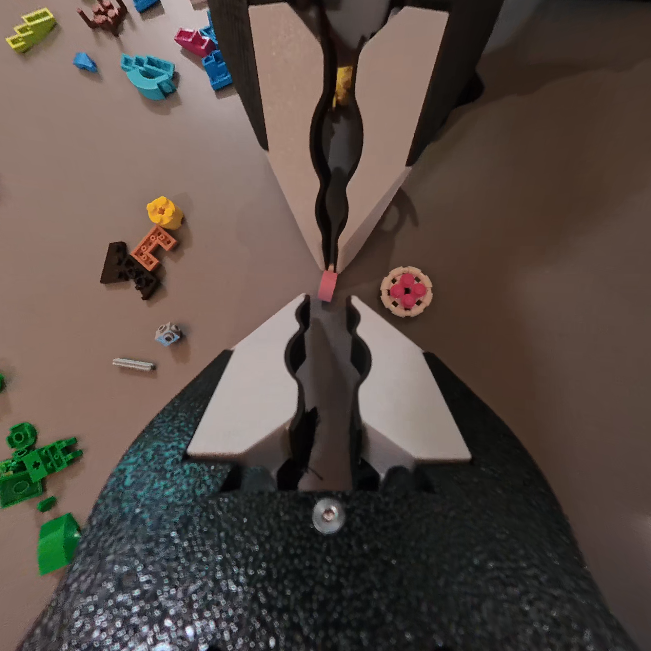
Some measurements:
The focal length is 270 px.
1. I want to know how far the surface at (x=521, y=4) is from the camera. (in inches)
6.4 in.
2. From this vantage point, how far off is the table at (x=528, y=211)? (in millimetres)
157 mm.
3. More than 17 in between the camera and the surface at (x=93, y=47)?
No.
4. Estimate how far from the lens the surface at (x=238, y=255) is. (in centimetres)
16.5 cm.
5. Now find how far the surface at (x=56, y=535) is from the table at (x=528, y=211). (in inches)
12.8 in.
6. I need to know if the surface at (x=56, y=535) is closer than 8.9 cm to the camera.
No.
